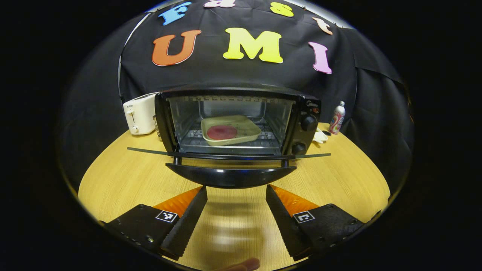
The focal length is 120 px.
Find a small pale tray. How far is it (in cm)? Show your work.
Location: (248, 130)
Opposite edges: (202, 133), (258, 127)
Size in the image = sqrt((258 - 202)**2 + (133 - 127)**2) = 56 px
Real size ~ 13.7 cm
Distance = focal length * real size / size in the image = 120 * 13.7 / 56 = 29.4 cm
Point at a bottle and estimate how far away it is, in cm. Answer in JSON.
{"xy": [339, 116], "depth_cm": 37.9}
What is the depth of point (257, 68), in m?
0.497
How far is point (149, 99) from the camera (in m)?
0.323
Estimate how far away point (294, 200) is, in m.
0.098
